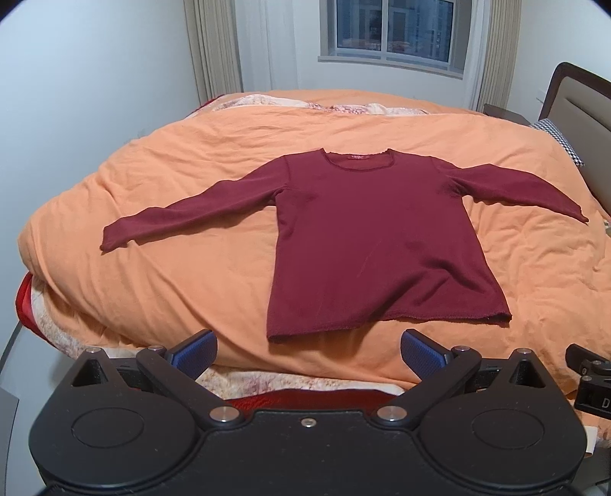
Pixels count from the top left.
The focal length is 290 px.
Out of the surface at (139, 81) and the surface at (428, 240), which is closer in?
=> The surface at (428, 240).
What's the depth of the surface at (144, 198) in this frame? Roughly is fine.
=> 62 cm.
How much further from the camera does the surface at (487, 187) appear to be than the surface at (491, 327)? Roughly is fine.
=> 20 cm.
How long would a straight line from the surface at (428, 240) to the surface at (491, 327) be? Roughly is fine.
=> 19 cm.
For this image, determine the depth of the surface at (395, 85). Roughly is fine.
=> 230 cm.
